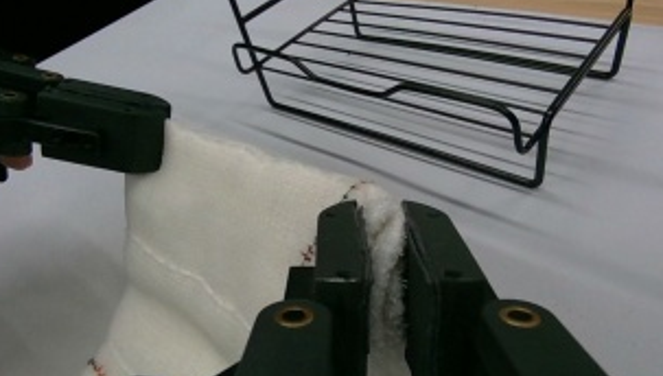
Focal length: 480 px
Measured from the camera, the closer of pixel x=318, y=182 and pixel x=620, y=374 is pixel x=318, y=182.
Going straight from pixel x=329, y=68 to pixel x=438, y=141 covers 132 millimeters.
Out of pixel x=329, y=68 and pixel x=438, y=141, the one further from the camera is pixel x=329, y=68.
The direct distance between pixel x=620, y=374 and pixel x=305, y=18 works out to 394 millimeters.
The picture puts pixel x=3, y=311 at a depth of 255 millimeters.
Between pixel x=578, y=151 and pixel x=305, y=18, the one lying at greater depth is pixel x=305, y=18.
